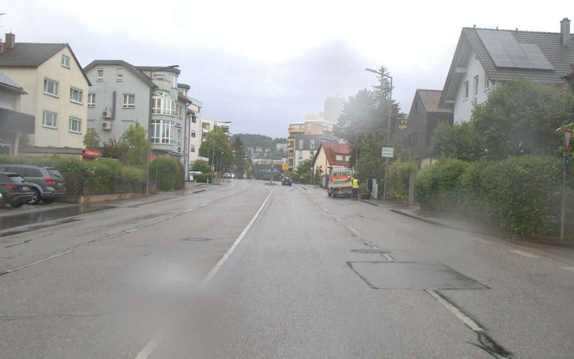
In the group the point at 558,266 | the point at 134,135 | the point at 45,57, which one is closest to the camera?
the point at 558,266

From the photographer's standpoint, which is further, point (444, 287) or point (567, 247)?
point (567, 247)

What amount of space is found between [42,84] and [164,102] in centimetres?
1654

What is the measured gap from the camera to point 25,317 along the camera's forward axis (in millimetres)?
7241

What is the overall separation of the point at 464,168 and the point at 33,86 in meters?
41.0

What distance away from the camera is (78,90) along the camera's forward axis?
2427 inches

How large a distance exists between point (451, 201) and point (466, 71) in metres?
19.3

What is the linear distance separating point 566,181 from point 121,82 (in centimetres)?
5937

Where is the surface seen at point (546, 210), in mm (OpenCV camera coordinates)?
(7890, 903, 19048)

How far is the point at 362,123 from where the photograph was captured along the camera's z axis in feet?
229

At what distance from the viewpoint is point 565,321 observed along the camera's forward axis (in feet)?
23.0

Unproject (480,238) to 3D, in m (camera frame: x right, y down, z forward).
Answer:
(5.32, 1.53, 17.30)

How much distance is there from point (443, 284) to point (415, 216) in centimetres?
1698

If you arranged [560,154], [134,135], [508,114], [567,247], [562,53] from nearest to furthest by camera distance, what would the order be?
[567,247] → [560,154] → [508,114] → [562,53] → [134,135]

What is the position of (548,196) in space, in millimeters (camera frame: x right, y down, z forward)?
(7947, 482, 18963)

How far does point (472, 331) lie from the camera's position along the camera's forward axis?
6518 mm

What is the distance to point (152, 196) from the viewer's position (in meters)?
43.5

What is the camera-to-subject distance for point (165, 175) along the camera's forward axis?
185 feet

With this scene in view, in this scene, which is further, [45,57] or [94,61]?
[94,61]

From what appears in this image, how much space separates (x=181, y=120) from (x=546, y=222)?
211 ft

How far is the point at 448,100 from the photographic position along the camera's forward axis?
45.9 m

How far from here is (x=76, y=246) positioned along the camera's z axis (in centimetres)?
1409

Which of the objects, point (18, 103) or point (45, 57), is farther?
point (45, 57)
